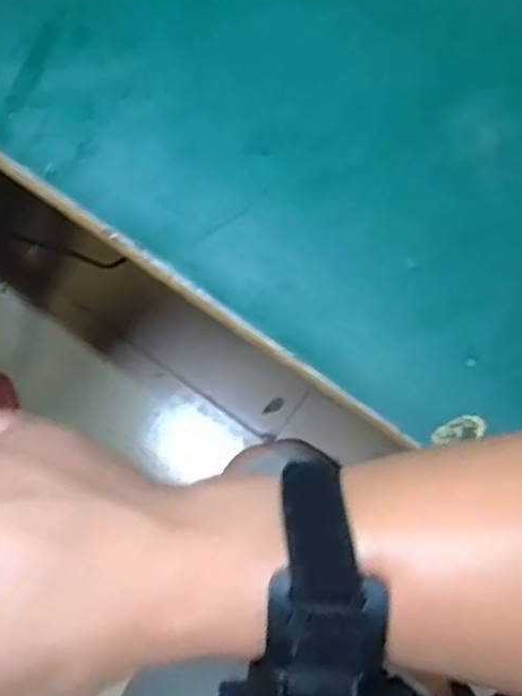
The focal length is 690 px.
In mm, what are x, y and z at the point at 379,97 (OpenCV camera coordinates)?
(55, -116, 310)

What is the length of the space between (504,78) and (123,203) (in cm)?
18.5

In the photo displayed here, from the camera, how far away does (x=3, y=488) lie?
235mm

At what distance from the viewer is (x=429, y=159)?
30.3cm

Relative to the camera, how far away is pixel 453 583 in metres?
0.211

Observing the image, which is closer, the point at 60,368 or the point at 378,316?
the point at 378,316

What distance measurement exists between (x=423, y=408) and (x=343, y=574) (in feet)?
0.304

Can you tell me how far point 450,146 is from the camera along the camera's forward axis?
303mm

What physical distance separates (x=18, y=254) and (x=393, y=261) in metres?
1.007

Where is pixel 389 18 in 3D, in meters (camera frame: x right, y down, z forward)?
(0.062, -0.158, 0.319)

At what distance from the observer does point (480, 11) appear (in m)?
0.318

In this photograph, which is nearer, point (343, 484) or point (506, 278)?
point (343, 484)

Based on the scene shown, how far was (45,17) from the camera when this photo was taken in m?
0.340

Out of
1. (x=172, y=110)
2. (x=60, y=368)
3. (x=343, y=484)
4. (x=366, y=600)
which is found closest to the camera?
(x=366, y=600)

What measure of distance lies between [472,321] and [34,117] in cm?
22.2

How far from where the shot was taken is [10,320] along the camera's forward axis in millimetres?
1135

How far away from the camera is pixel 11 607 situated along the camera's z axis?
8.72 inches

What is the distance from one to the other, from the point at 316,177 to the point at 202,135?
56 millimetres

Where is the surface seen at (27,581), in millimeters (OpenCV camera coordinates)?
(-72, 72, 224)

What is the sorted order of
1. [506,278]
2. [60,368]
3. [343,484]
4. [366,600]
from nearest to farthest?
[366,600]
[343,484]
[506,278]
[60,368]

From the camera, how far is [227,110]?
1.033ft

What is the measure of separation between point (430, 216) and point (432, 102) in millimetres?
57
